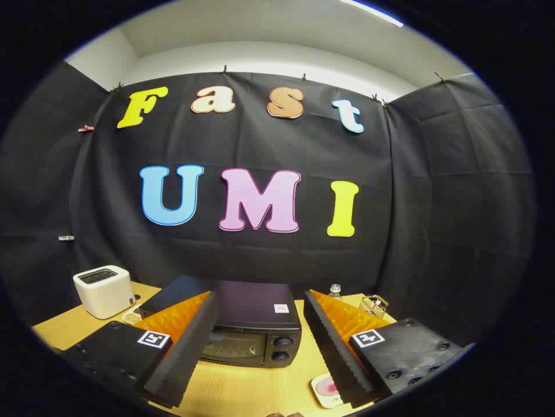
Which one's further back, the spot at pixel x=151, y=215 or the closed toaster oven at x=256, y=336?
the spot at pixel x=151, y=215
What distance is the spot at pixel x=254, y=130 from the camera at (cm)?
84.8 cm
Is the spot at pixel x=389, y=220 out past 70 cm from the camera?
yes
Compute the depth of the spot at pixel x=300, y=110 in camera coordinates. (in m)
0.917 m
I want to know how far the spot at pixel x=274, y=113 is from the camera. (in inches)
34.8 in
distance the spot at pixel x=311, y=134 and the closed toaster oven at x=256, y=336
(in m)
0.989 m
